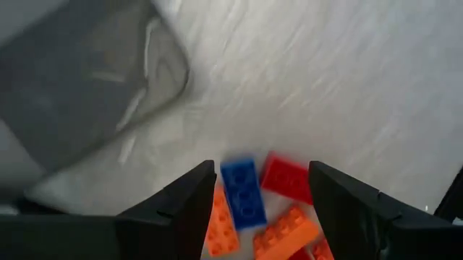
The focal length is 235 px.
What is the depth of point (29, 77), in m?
0.211
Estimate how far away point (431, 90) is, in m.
0.228
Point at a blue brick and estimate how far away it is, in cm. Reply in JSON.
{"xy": [242, 191], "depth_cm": 21.6}
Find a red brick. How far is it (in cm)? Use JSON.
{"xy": [287, 178], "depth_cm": 21.0}
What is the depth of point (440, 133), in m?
0.237
